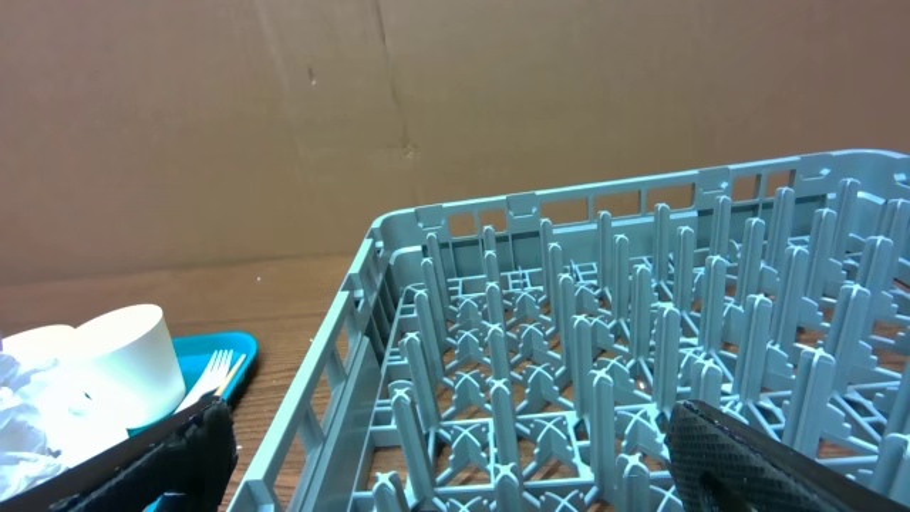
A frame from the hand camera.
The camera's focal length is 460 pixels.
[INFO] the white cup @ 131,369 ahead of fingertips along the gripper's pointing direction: 21.0 cm
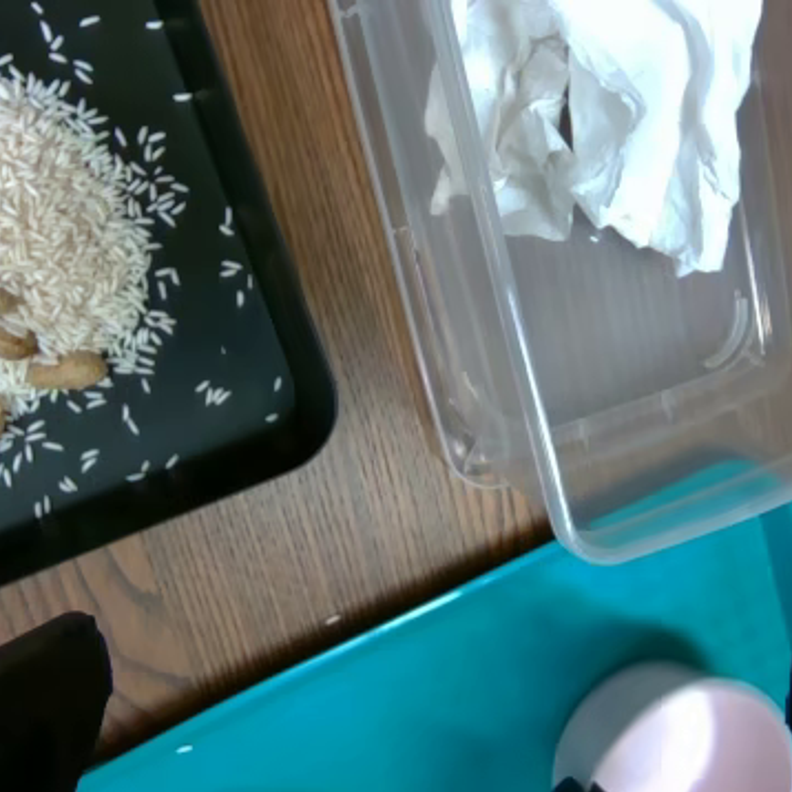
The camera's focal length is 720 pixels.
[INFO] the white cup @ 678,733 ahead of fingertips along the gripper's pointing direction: 15.8 cm
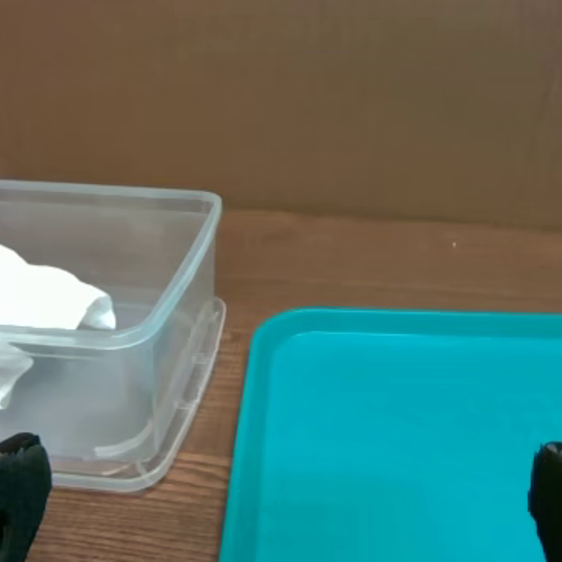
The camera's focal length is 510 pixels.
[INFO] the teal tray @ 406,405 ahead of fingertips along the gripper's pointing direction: 19.5 cm
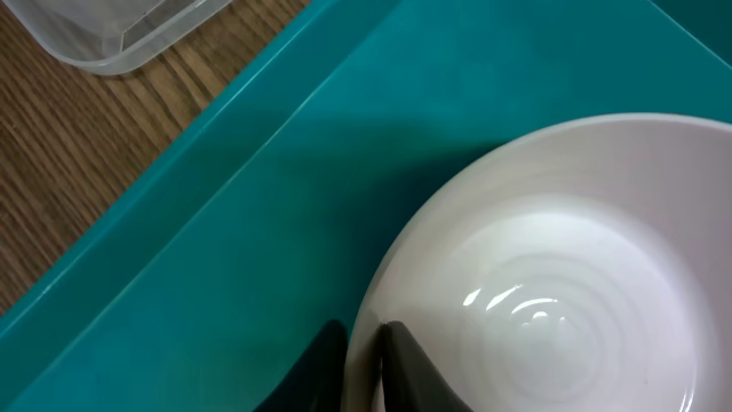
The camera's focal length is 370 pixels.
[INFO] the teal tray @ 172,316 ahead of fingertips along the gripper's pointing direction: 2.4 cm
